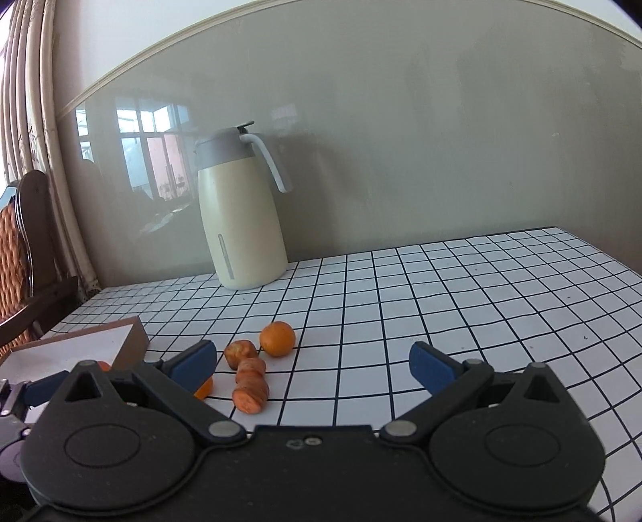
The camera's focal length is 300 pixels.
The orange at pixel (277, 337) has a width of 3.6 cm.
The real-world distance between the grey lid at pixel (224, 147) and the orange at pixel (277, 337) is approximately 30.8 cm.
